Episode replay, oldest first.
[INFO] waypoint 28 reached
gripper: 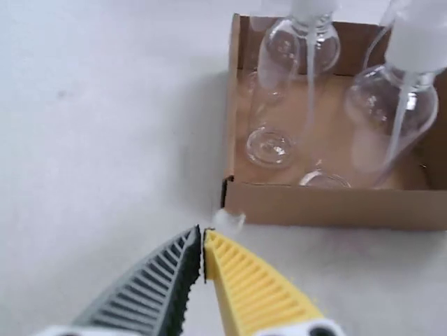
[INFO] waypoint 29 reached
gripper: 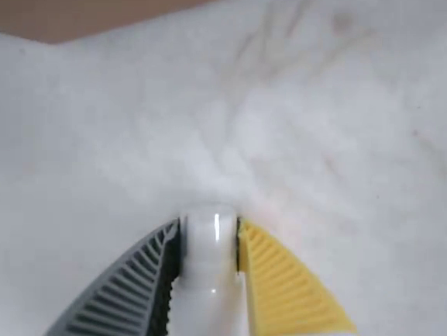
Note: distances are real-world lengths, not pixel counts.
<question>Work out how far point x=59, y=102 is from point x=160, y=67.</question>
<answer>4.6 centimeters.</answer>
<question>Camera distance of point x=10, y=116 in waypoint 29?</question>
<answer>15.2 centimeters.</answer>
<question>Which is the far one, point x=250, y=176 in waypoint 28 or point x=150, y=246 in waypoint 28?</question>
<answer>Point x=250, y=176 in waypoint 28.</answer>
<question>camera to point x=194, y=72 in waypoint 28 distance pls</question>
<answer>34.3 centimeters.</answer>
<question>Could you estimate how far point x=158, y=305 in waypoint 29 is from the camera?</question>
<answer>9.4 centimeters.</answer>
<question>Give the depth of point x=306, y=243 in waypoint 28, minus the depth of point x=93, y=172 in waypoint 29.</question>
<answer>9.4 centimeters.</answer>
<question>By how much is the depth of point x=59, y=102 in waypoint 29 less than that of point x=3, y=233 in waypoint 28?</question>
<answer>9.1 centimeters.</answer>
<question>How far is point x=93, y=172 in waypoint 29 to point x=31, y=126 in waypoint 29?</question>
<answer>3.3 centimeters.</answer>
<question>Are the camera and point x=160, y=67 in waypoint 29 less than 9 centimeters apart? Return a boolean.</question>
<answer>False</answer>
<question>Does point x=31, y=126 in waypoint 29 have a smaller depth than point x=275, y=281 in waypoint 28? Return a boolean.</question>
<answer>False</answer>
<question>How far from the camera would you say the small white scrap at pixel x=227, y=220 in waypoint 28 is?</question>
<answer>25.1 centimeters.</answer>
